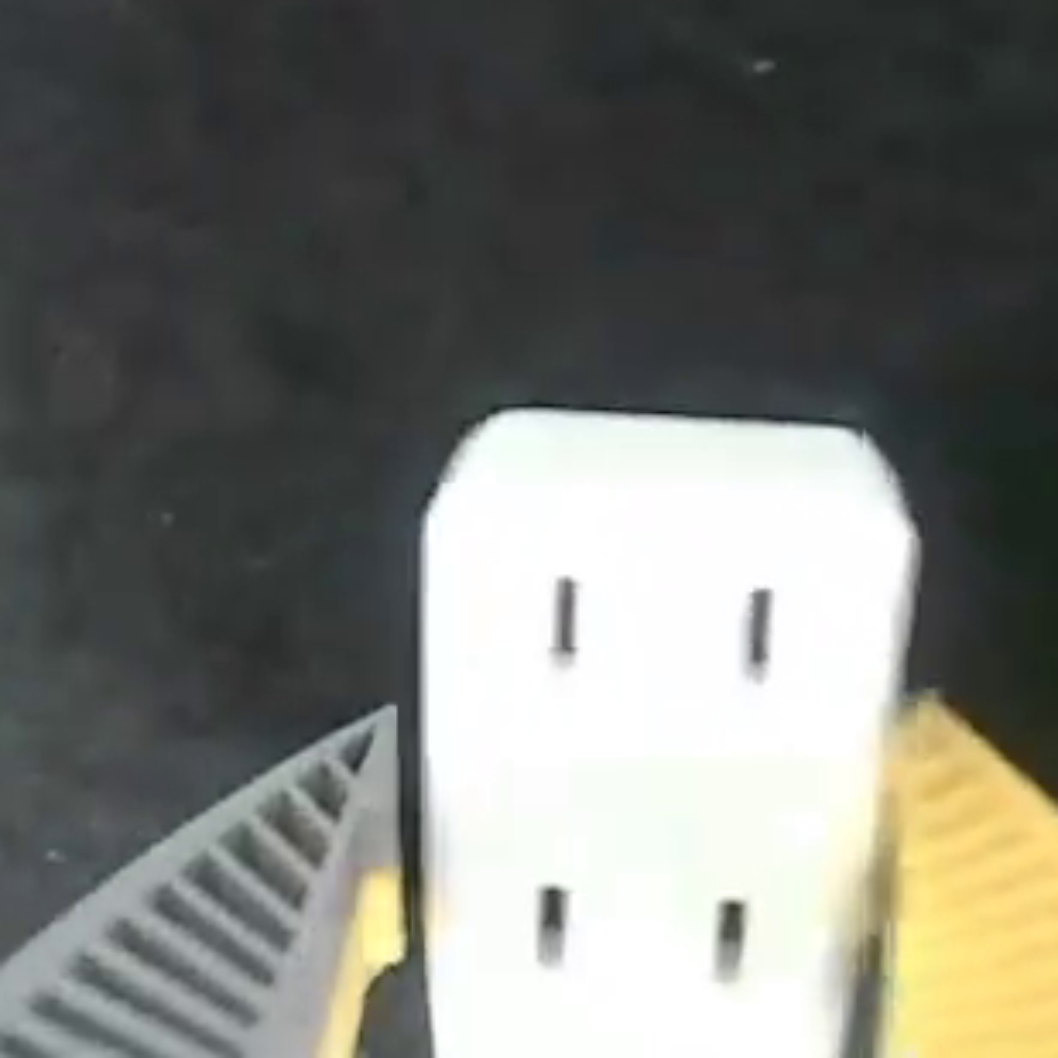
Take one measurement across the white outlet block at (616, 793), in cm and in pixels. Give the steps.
Actual size: about 3.5 cm
Edge pixels: (423, 784), (878, 807)
Size in pixels = sqrt((878 - 423)^2 + (807 - 784)^2) = 456 px
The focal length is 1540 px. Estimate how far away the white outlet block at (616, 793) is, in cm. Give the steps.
Distance from the camera = focal length * actual size / size in pixels = 1540 * 3.5 / 456 = 11.8 cm
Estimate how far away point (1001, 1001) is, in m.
0.096
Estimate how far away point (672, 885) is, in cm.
12.1
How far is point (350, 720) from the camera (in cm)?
16.0
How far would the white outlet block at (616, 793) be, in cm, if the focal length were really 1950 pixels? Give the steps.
Distance from the camera = focal length * actual size / size in pixels = 1950 * 3.5 / 456 = 15.0 cm
